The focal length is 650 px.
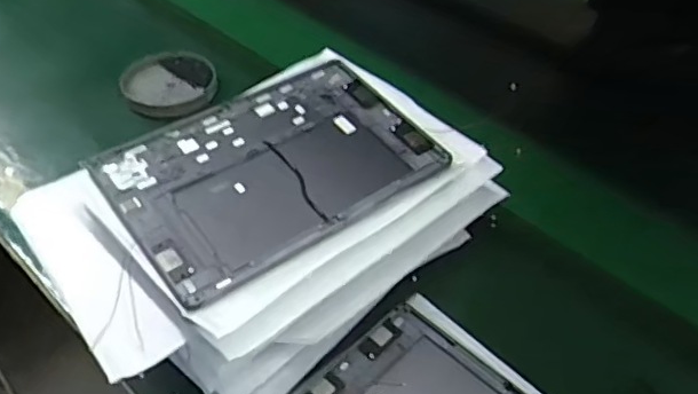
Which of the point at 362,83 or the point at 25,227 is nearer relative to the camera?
the point at 25,227

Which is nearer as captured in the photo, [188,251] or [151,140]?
[188,251]

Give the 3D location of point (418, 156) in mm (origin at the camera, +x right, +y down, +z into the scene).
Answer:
(60, -35, 561)

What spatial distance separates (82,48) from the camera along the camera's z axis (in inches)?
34.98

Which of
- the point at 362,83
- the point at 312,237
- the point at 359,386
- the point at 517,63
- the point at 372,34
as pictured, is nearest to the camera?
the point at 312,237

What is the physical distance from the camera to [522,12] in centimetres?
114.8

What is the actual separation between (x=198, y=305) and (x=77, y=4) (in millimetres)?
693

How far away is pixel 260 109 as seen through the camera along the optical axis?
1.930 feet

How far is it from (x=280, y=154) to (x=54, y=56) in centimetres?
49.4

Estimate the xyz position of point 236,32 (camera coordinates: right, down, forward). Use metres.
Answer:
(-0.178, -0.259, 1.028)

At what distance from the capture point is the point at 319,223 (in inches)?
19.65

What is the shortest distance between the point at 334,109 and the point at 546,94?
552mm

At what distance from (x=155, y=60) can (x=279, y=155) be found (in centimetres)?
36.8

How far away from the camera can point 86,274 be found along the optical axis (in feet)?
1.532

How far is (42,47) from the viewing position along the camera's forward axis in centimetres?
89.3

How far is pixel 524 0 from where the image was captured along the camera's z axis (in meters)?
1.154

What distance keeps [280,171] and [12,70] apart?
521mm

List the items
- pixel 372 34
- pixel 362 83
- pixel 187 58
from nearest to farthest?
pixel 362 83, pixel 187 58, pixel 372 34

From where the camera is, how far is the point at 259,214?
0.504 meters

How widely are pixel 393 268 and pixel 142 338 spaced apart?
0.666ft

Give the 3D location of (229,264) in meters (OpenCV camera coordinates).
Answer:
(-0.086, 0.048, 0.469)

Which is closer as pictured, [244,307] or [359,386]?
[244,307]

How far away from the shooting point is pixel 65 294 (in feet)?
1.531
